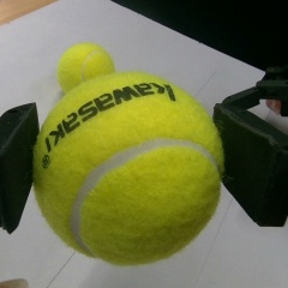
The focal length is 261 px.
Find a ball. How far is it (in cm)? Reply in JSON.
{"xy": [126, 168], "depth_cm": 5.9}
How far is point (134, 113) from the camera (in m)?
0.062
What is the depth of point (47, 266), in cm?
19.9
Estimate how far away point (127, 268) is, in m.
0.207
